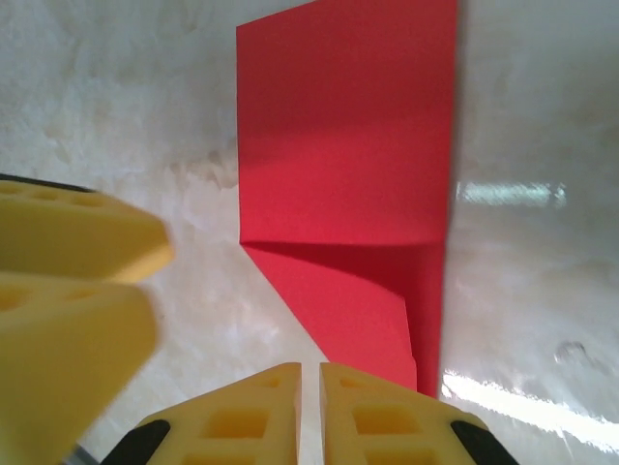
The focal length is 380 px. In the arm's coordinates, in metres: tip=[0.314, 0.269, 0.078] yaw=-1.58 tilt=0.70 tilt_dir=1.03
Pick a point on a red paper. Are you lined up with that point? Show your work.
Red paper: at (346, 79)
Going straight down, the gripper lands at: (414, 310)
Offset right in the image ≈ -0.029 m
Offset up in the image ≈ 0.091 m
Image right, in the arm's axes = (cos(yaw), sin(yaw)) = (cos(-1.58), sin(-1.58)) = (-0.009, -1.000)
Image up, in the arm's axes = (-sin(yaw), cos(yaw)) = (1.000, -0.009)
Move = offset right · image right + offset up · image up = -0.029 · (-0.009, -1.000) + 0.091 · (1.000, -0.009) = (0.091, 0.028) m
New position = tip + move = (0.314, 0.269) + (0.091, 0.028) = (0.405, 0.297) m
Length of the move = √(0.091² + 0.028²) = 0.095 m
Lined up (within 0.02 m)? 0.095 ≥ 0.02, so no
